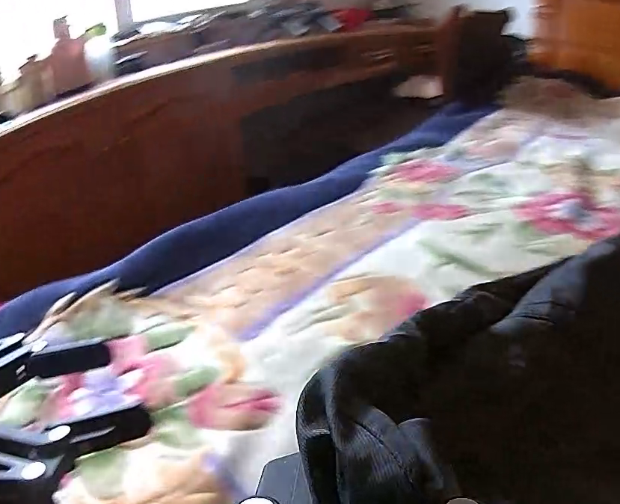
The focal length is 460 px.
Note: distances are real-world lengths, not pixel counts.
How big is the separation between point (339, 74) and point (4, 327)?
1.484 metres

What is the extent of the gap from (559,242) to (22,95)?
4.651 ft

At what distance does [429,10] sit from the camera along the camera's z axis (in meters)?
2.139

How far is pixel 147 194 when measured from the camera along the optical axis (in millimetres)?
1258

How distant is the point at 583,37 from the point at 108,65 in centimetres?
175.1

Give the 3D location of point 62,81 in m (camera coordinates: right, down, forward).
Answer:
(-0.748, -0.525, 1.222)

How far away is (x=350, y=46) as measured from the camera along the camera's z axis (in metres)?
1.701

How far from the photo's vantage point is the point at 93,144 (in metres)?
1.102

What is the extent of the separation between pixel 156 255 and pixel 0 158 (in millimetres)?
582

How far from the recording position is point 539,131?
1.282 meters

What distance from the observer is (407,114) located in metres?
1.735

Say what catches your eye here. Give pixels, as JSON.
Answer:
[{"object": "bunched dark fabric", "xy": [525, 386]}]

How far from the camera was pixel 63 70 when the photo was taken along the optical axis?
3.982 ft

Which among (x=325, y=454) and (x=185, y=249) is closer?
(x=325, y=454)

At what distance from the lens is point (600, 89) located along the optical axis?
1516 mm

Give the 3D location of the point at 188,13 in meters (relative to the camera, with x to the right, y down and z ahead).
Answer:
(-0.500, -0.960, 1.689)
